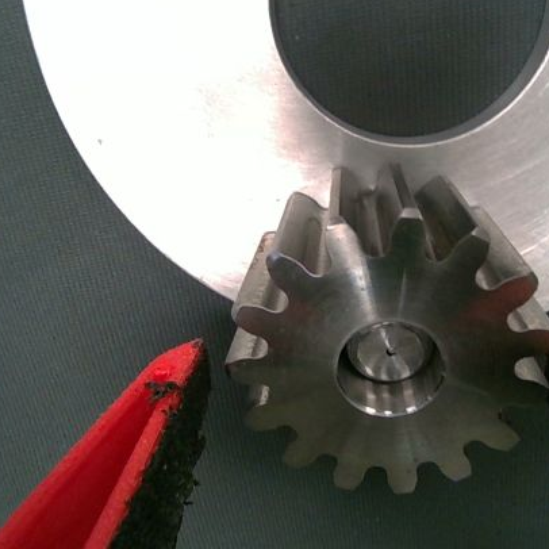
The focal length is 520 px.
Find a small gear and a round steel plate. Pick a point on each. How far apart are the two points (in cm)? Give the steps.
Small gear: at (392, 326), depth ≈ 8.1 cm
Round steel plate: at (185, 115), depth ≈ 9.5 cm
Difference across the image ≈ 5.1 cm
Depth difference = 9.5 - 8.1 = 1.4 cm
Straight-line distance = √(difference across the image² + depth difference²) = √(5.1² + 1.4²) = 5.3 cm
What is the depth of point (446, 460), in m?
0.084
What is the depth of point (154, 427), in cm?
7.2
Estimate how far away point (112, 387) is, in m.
0.123
